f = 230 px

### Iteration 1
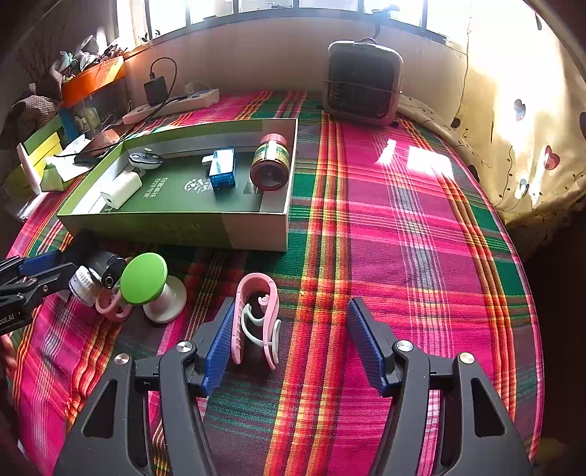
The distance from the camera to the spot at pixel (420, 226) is 16.7cm.

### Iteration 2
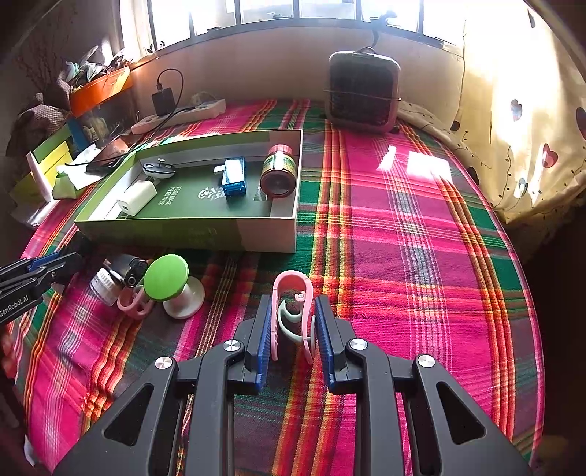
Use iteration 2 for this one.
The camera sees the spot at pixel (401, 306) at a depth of 13.6cm.

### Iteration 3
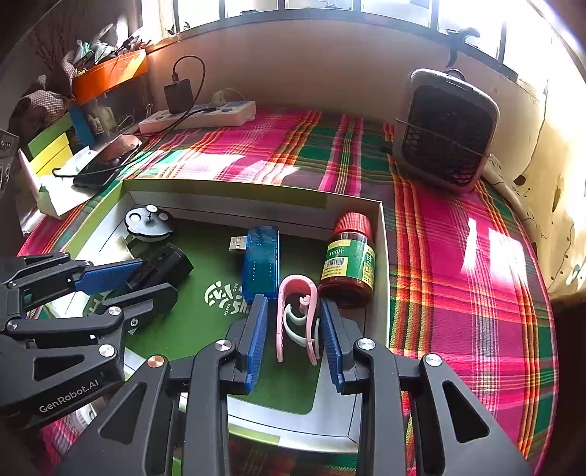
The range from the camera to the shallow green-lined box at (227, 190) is 16.6cm.
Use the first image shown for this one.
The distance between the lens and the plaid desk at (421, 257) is 14.9cm.
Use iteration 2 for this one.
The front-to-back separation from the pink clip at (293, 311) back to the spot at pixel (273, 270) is 4.3cm.

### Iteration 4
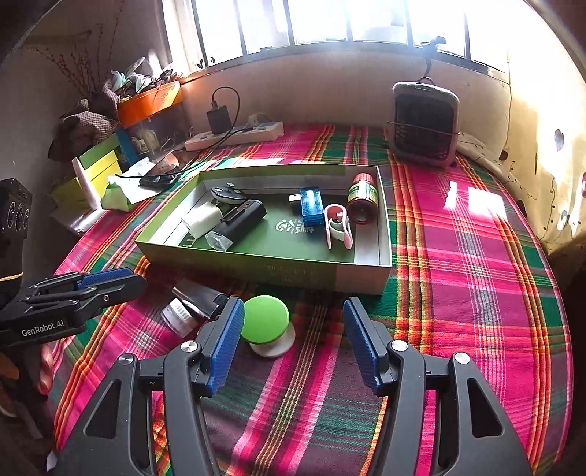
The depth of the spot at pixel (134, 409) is 4.2cm.
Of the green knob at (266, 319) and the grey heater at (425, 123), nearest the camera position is the green knob.

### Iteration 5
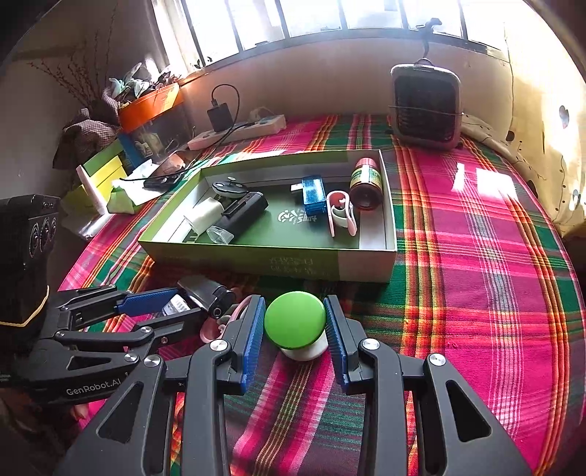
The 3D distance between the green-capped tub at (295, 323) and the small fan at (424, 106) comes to 33.7cm.
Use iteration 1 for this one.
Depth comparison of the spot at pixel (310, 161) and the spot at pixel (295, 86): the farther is the spot at pixel (295, 86).
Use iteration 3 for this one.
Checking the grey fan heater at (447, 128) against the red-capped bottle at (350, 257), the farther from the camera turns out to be the grey fan heater.
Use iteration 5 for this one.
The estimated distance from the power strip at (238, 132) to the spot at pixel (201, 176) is 22.6cm.
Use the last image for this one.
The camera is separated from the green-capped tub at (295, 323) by 11.2cm.
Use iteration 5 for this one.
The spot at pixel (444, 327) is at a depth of 11.7cm.
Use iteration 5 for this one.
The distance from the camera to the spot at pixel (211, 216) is 23.7cm.
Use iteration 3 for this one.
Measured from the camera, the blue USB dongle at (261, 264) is 13.8cm away.
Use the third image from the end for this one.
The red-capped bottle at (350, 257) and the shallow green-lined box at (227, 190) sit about 10.5cm from each other.
